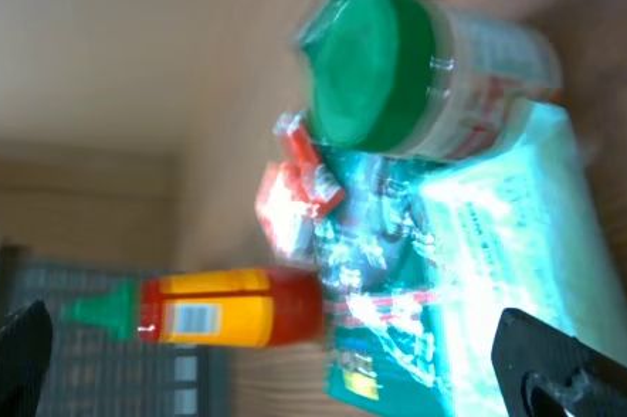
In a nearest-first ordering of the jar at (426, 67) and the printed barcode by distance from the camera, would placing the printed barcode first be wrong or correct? Wrong.
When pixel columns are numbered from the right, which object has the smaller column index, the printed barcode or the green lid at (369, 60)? The green lid.
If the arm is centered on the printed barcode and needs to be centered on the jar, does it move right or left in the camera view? Right.
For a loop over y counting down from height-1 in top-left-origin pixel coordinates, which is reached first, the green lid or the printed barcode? The printed barcode.
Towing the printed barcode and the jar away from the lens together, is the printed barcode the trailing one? No.
